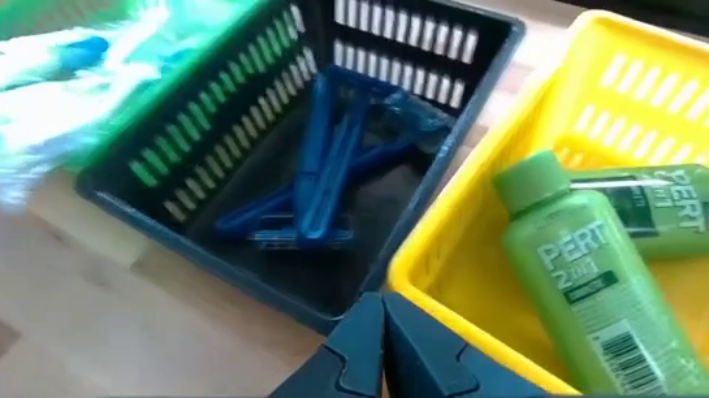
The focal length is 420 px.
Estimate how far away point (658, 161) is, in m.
0.187
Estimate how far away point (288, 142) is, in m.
0.217
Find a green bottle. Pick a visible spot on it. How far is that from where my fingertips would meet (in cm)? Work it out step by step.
Where the fingertips would meet: pixel (387, 306), depth ≈ 10.9 cm
Green bottle: pixel (612, 324), depth ≈ 12.8 cm
Forward = object depth - fingertip depth = 12.8 - 10.9 = 1.9 cm
Right of the fingertips ≈ 7.0 cm
Down from the fingertips ≈ 0.9 cm
Straight-line distance = √(forward² + right² + down²) = √(1.9² + 7.0² + 0.9²) = 7.3 cm
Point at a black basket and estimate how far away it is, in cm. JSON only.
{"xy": [206, 156], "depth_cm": 18.8}
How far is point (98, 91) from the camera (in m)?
0.154
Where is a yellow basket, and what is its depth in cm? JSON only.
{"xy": [643, 102], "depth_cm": 17.7}
